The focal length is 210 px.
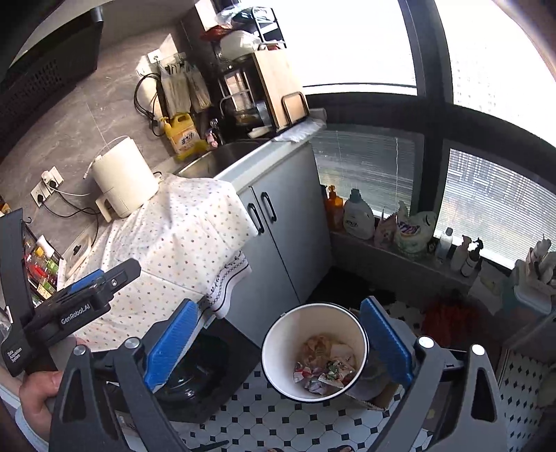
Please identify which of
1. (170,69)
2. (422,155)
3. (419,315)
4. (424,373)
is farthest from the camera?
(419,315)

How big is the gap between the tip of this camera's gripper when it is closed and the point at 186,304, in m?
0.06

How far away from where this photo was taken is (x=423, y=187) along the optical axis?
2.295 ft

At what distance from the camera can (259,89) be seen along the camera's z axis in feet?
2.92

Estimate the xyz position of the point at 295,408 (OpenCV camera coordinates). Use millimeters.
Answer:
(90, 860, 830)

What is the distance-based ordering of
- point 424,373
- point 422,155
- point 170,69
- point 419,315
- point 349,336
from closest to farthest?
1. point 424,373
2. point 349,336
3. point 422,155
4. point 170,69
5. point 419,315

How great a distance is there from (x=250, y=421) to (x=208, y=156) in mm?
1359

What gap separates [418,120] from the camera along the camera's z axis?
0.54 meters

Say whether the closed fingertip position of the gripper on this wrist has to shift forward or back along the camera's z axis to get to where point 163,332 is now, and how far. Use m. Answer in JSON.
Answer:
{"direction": "back", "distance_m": 0.049}

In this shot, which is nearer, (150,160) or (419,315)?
(150,160)

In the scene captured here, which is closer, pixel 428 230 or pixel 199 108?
pixel 428 230

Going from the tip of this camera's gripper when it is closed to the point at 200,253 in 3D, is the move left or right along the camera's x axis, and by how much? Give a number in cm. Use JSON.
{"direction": "left", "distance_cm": 20.4}

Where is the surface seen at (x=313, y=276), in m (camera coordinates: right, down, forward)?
(0.192, 0.206, 1.137)

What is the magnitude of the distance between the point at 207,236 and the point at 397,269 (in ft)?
2.88

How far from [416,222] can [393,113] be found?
433 mm

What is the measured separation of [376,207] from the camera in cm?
94.4

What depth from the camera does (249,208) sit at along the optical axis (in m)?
0.66

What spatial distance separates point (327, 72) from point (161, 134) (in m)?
0.80

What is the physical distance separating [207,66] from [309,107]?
54.0cm

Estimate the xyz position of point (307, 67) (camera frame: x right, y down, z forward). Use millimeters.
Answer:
(125, -723, 684)

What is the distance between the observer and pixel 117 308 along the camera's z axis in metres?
0.40

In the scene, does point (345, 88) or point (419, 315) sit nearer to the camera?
point (345, 88)

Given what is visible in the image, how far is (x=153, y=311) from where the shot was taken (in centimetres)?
46.8

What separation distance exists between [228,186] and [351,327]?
48.7 cm

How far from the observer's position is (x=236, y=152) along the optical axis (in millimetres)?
878

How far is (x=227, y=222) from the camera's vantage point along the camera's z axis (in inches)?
22.85

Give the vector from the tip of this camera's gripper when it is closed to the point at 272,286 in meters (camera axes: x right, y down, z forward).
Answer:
(-0.022, 0.166, 0.766)
